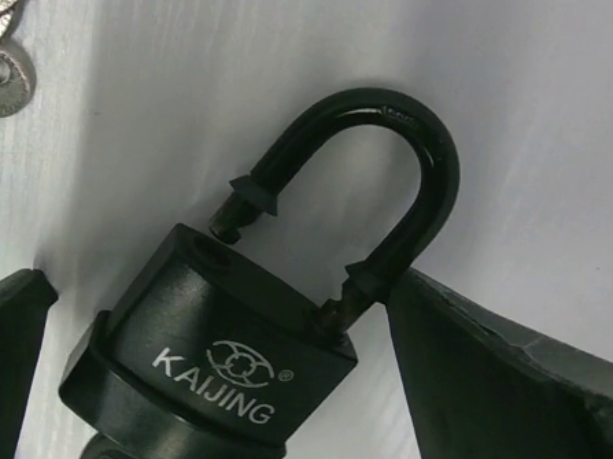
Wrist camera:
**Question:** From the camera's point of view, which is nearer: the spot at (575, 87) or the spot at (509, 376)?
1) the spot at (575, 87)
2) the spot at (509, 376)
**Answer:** 2) the spot at (509, 376)

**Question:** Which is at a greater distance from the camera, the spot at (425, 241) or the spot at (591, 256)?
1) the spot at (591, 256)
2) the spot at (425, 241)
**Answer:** 1) the spot at (591, 256)

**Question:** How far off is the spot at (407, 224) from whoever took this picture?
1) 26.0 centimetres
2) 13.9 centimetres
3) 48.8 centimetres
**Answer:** 2) 13.9 centimetres

